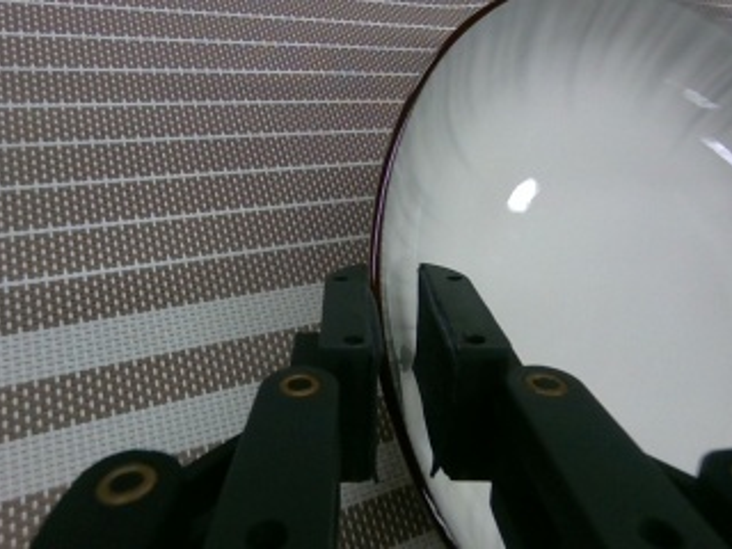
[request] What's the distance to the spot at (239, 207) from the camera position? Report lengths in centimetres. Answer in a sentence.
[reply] In this image, the depth of the spot at (239, 207) is roughly 14.5 centimetres.
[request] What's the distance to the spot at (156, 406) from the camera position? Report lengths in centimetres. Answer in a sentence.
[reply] In this image, the depth of the spot at (156, 406) is roughly 11.6 centimetres.
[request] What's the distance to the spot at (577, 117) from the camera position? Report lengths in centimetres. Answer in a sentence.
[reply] In this image, the depth of the spot at (577, 117) is roughly 16.4 centimetres.
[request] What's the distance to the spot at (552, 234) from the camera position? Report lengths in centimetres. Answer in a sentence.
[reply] In this image, the depth of the spot at (552, 234) is roughly 16.0 centimetres.
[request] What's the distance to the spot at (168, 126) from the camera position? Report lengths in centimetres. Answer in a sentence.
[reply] In this image, the depth of the spot at (168, 126) is roughly 14.8 centimetres.
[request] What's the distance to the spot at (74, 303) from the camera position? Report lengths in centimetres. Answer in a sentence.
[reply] In this image, the depth of the spot at (74, 303) is roughly 11.9 centimetres.
